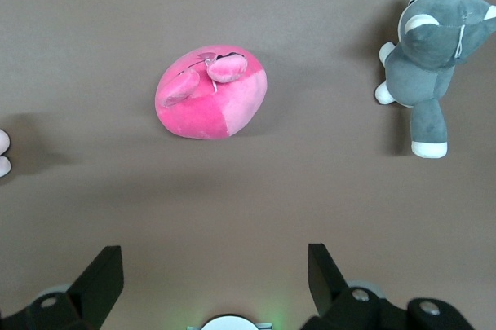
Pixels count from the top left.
**Question:** Do you know how far the fingertips are from the hot-pink round plush toy at pixel column 210, row 93? Measure in millimeters.
**Answer:** 302 mm

